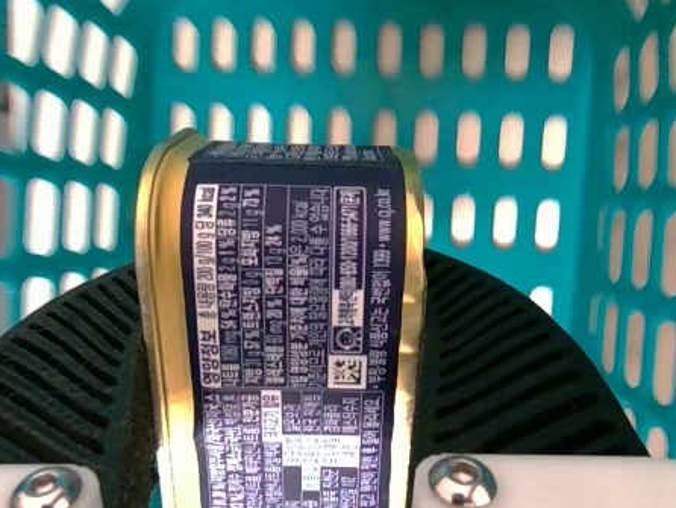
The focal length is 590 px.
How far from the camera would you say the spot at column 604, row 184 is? Approx. 9.5 in
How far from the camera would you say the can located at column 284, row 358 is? Approx. 4.1 in
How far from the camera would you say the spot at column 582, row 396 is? Approx. 3.5 in
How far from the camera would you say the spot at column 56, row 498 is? Approx. 2.5 in
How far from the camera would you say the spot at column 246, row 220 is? Approx. 3.9 in
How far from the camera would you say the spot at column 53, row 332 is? Approx. 4.0 in
